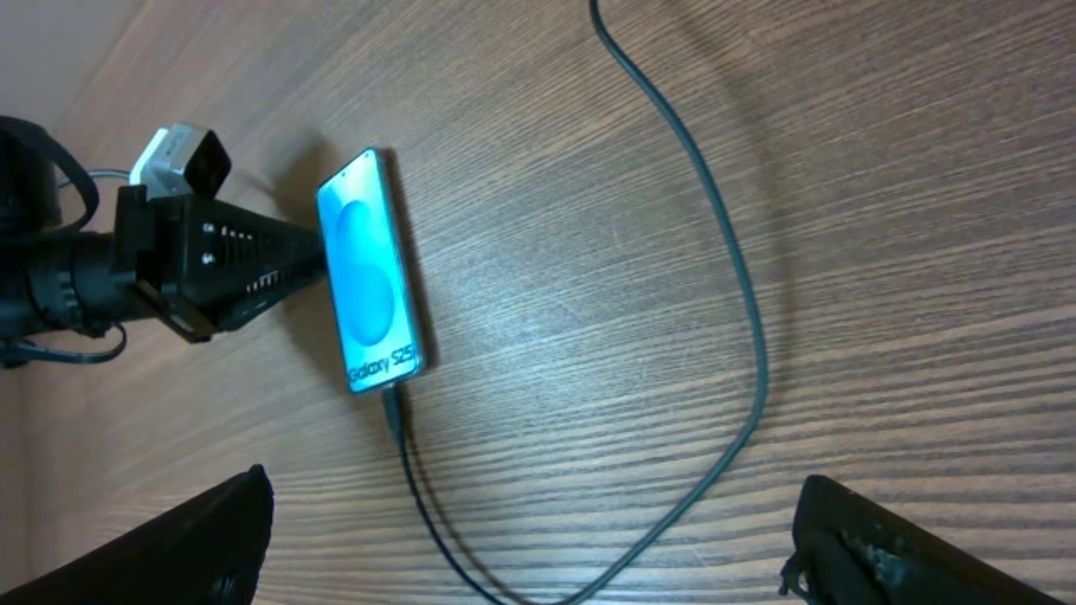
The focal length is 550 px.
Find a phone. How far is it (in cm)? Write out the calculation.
Location: (360, 234)
Endpoints: (348, 163), (388, 382)
Size in the image = sqrt((388 - 348)**2 + (382 - 163)**2) = 223 px
Physical size ~ 14.3 cm
Depth = focal length * physical size / size in the image = 550 * 14.3 / 223 = 35.3 cm
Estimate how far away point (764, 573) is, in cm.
21.1
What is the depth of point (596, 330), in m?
0.255
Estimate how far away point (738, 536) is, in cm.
21.7
